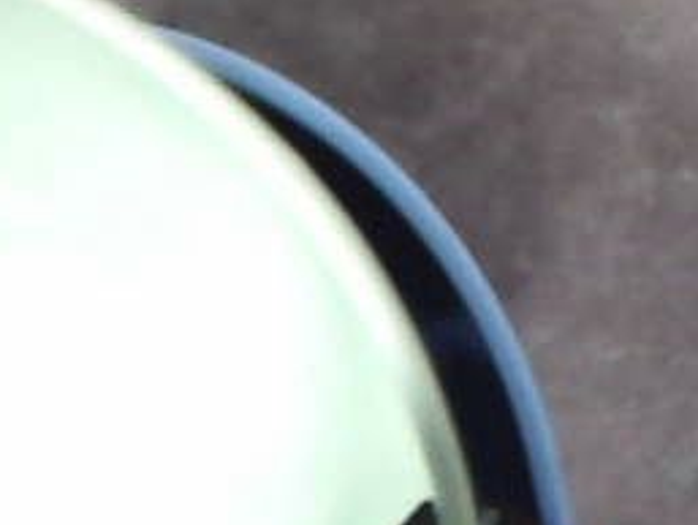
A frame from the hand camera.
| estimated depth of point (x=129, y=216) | 16 cm |
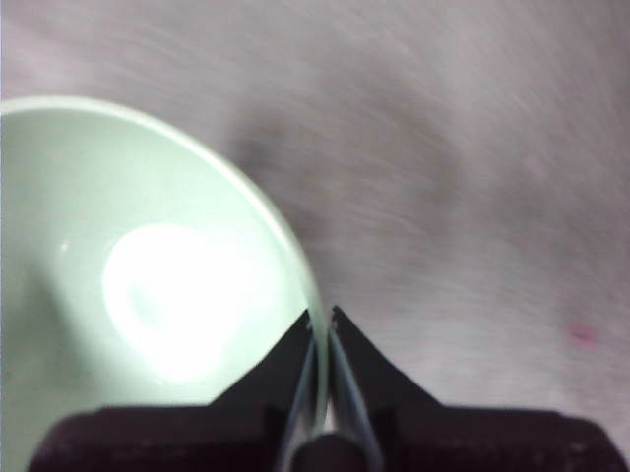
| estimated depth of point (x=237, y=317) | 16 cm |
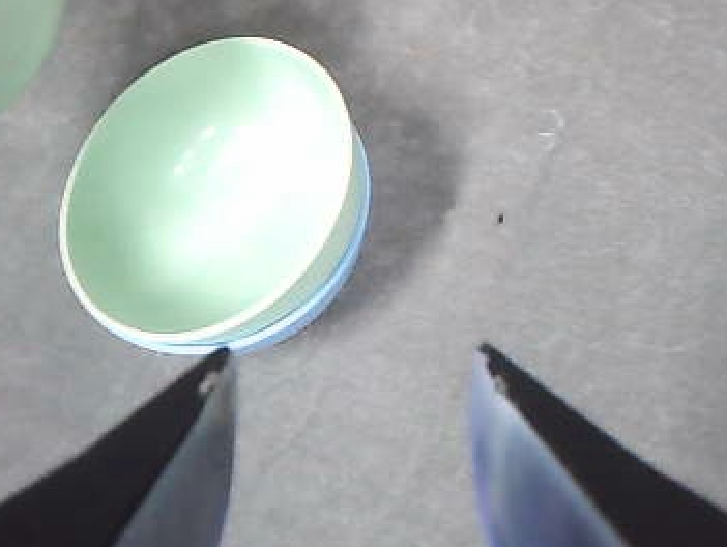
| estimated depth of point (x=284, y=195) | 43 cm |
